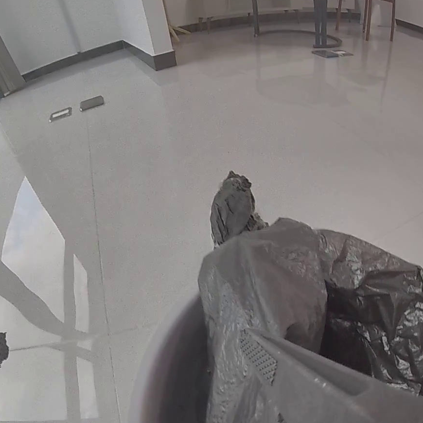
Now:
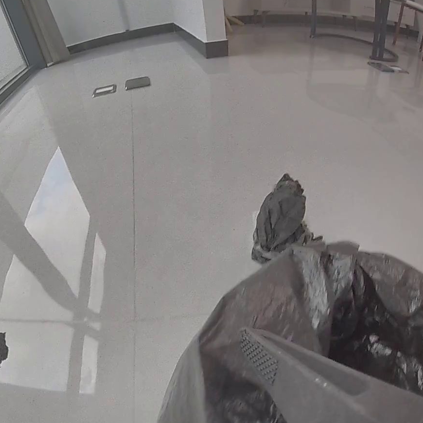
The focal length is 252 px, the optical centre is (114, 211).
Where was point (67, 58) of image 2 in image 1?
[23, 86]
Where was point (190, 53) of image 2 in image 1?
[141, 67]
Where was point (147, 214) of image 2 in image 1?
[114, 230]
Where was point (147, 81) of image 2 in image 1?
[101, 100]
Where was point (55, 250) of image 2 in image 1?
[30, 277]
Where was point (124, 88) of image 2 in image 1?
[79, 110]
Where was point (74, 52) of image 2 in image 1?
[29, 80]
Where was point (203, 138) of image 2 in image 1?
[160, 148]
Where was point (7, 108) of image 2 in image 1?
out of view
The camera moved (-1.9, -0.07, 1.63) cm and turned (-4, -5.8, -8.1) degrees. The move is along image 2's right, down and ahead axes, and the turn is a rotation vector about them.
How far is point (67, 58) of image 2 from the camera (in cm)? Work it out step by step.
In image 1: (23, 86)
Lens distortion: too large to triangulate
Depth by eye ≈ 215.6 cm
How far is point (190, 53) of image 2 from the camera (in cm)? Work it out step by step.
In image 1: (141, 67)
Lens distortion: too large to triangulate
Depth by eye ≈ 140.2 cm
